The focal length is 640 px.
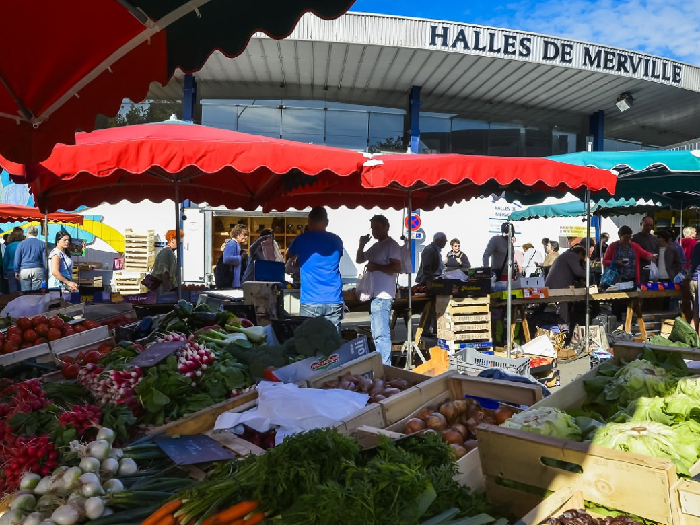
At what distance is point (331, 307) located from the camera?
6731 mm

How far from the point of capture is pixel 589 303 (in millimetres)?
9334

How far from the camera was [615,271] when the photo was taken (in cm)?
967

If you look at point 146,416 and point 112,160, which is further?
point 112,160

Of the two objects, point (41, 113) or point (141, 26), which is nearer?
point (141, 26)

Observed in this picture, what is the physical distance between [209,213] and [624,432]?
15575 millimetres

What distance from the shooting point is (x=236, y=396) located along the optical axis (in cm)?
355

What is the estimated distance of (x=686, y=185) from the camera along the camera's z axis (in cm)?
979

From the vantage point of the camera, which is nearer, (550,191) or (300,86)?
(550,191)

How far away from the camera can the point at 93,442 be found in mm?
2780

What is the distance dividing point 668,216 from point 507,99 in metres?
7.47

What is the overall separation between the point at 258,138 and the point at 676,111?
20.6 meters

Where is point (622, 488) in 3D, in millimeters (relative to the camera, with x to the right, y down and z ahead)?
(933, 775, 2166)

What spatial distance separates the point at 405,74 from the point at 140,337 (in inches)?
591

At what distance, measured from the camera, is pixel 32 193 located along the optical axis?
21.5 feet

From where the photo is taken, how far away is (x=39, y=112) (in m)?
3.49

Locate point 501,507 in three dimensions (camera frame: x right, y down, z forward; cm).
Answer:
(60, 96, 251)

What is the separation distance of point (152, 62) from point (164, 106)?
66.4 feet

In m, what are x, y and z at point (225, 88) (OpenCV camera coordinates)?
(-3.76, -5.26, 19.46)

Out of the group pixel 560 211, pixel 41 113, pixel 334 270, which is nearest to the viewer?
pixel 41 113

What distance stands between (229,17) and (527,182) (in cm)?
425

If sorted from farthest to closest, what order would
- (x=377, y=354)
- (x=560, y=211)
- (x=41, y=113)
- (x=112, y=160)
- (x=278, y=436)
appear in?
1. (x=560, y=211)
2. (x=112, y=160)
3. (x=377, y=354)
4. (x=41, y=113)
5. (x=278, y=436)

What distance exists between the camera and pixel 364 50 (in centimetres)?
1673
